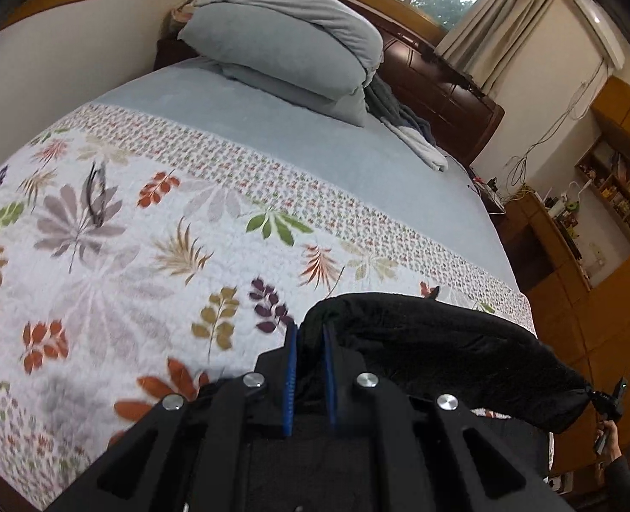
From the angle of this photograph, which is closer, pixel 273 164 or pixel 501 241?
pixel 273 164

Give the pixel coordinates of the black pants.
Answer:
(435, 341)

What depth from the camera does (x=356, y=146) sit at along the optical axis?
0.87 meters

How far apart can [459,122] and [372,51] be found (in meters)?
1.12

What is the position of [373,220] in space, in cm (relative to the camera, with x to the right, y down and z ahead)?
(14.6, -9.0, 64.2)

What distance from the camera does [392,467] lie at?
0.135 feet

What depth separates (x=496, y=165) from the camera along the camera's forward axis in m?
1.76

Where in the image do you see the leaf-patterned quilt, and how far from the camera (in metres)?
(116, 251), 0.284 metres

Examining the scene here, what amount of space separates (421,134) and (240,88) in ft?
3.08

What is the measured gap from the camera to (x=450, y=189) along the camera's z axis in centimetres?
111.0

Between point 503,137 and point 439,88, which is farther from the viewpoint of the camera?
point 503,137

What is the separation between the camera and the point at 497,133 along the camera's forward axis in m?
1.57

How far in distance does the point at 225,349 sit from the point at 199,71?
1.01 meters

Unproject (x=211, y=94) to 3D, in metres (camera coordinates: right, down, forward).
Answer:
(-0.325, -0.519, 0.669)

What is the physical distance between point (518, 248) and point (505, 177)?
67.1 cm

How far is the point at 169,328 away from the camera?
0.27m

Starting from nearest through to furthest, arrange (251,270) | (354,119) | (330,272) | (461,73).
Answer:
(251,270) < (330,272) < (354,119) < (461,73)

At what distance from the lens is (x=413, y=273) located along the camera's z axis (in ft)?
1.94

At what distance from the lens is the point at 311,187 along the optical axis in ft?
1.97
